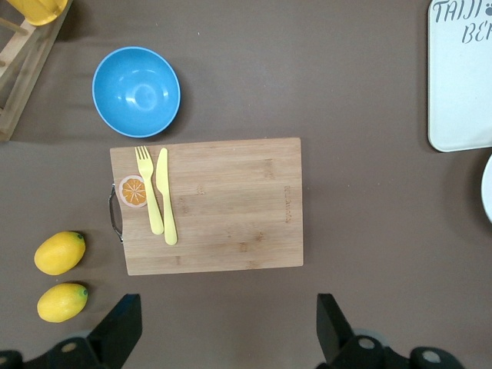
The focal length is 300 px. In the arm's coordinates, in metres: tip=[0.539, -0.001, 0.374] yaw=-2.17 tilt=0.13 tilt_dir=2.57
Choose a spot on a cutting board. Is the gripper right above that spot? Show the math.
Cutting board: at (236, 190)
Where the gripper would land: (241, 177)
Offset right in the image ≈ -0.009 m
Offset up in the image ≈ -0.022 m
Image right, in the arm's axes = (cos(yaw), sin(yaw)) = (cos(-2.17), sin(-2.17)) = (-0.564, -0.826)
Image up, in the arm's axes = (-sin(yaw), cos(yaw)) = (0.826, -0.564)
Move = offset right × image right + offset up × image up = -0.009 × (-0.564, -0.826) + (-0.022) × (0.826, -0.564) = (-0.013, 0.020) m
Target = tip + move = (0.539, -0.001) + (-0.013, 0.020) = (0.526, 0.019) m
Length of the move = √((-0.013)² + 0.020²) = 0.024 m
Lined up (within 0.02 m)? 0.024 ≥ 0.02, so no
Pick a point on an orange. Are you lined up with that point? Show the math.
Orange: at (132, 188)
Where the gripper would land: (241, 177)
Offset right in the image ≈ -0.190 m
Offset up in the image ≈ -0.015 m
Image right, in the arm's axes = (cos(yaw), sin(yaw)) = (cos(-2.17), sin(-2.17)) = (-0.564, -0.826)
Image up, in the arm's axes = (-sin(yaw), cos(yaw)) = (0.826, -0.564)
Move = offset right × image right + offset up × image up = -0.190 × (-0.564, -0.826) + (-0.015) × (0.826, -0.564) = (0.095, 0.165) m
Target = tip + move = (0.539, -0.001) + (0.095, 0.165) = (0.634, 0.164) m
Length of the move = √(0.095² + 0.165²) = 0.190 m
Lined up (within 0.02 m)? 0.190 ≥ 0.02, so no
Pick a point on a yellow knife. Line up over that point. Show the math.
Yellow knife: at (161, 171)
Where the gripper would land: (241, 177)
Offset right in the image ≈ -0.137 m
Offset up in the image ≈ 0.016 m
Image right, in the arm's axes = (cos(yaw), sin(yaw)) = (cos(-2.17), sin(-2.17)) = (-0.564, -0.826)
Image up, in the arm's axes = (-sin(yaw), cos(yaw)) = (0.826, -0.564)
Move = offset right × image right + offset up × image up = -0.137 × (-0.564, -0.826) + 0.016 × (0.826, -0.564) = (0.090, 0.104) m
Target = tip + move = (0.539, -0.001) + (0.090, 0.104) = (0.629, 0.103) m
Length of the move = √(0.090² + 0.104²) = 0.138 m
Lined up to begin with (within 0.02 m)? 0.138 ≥ 0.02, so no
